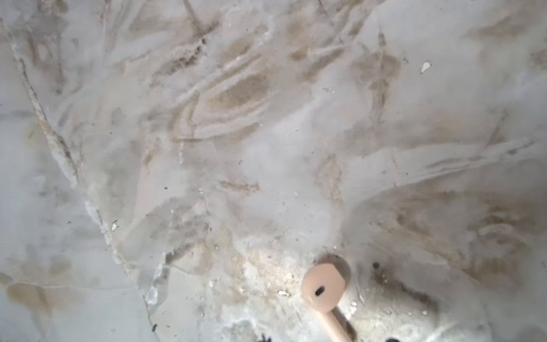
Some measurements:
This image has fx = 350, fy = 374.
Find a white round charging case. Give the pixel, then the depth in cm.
No white round charging case in view, so I can't say.
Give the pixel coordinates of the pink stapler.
I can't answer that: there isn't a pink stapler in the photo.
